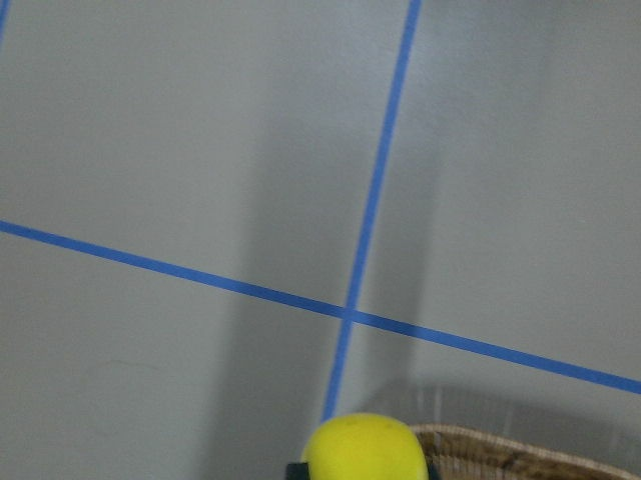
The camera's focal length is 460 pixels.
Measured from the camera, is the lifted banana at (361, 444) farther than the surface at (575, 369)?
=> nope
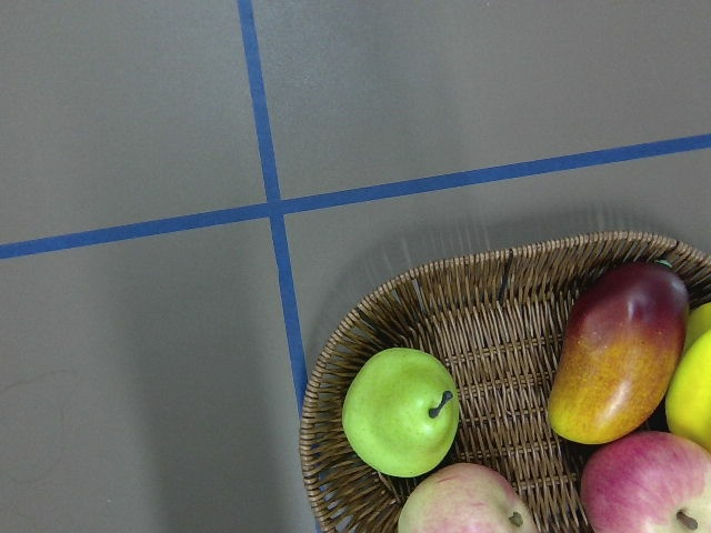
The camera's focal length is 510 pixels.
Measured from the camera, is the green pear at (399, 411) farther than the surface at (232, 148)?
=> nope
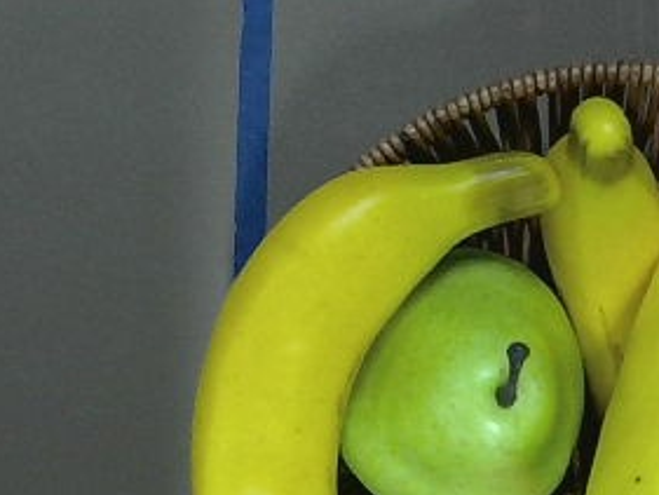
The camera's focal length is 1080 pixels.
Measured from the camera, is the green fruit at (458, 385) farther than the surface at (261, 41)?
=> nope
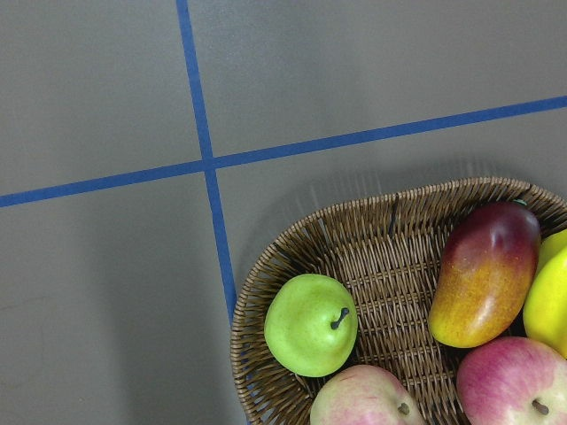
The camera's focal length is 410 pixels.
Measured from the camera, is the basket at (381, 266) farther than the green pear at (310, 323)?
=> yep
